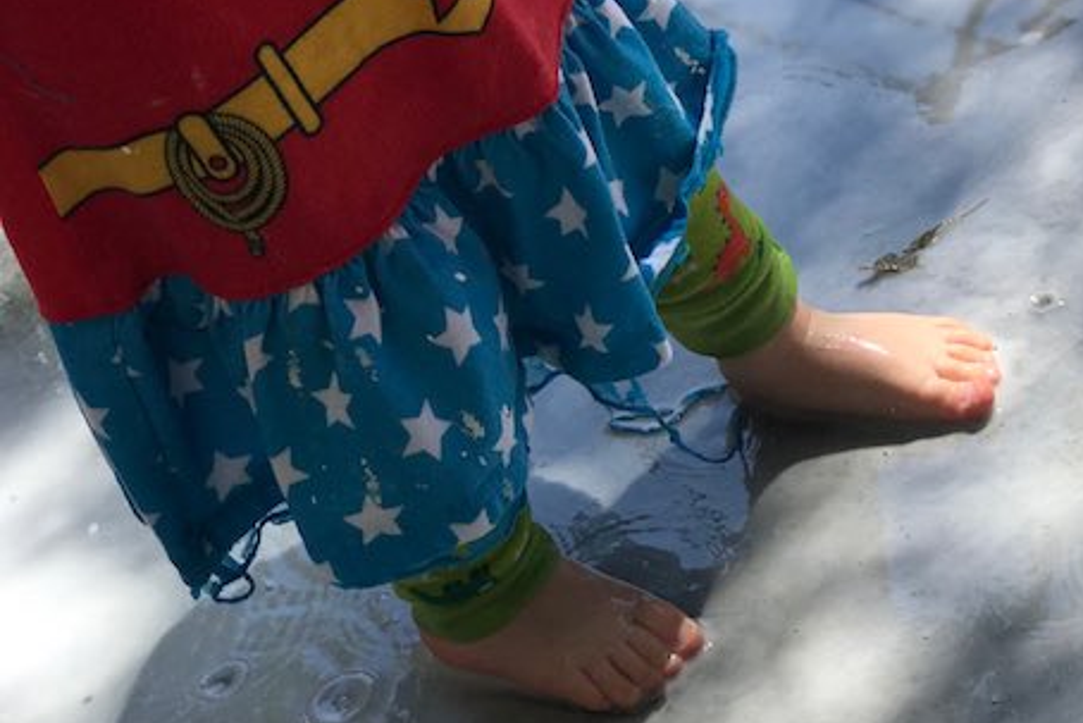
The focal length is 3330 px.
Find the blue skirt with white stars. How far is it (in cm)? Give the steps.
Position in the image: (425, 325)
Endpoints: (158, 535), (731, 72)
Size in the image = √((731 - 158)² + (535 - 72)²) = 737 px
Real size ≈ 34.0 cm
Depth = focal length × real size / size in the image = 3330 × 34.0 / 737 = 153.6 cm
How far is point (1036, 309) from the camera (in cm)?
176.1
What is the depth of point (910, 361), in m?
1.705
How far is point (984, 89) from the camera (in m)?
1.920
